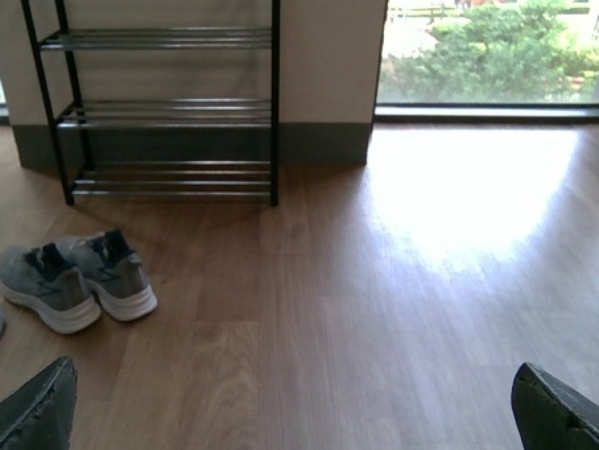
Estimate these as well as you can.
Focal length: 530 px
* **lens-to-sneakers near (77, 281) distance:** 84.0 cm
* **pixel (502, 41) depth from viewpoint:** 187.5 cm
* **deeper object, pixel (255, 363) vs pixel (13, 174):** pixel (13, 174)
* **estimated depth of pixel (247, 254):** 108.5 cm
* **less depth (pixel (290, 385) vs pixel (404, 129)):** pixel (290, 385)
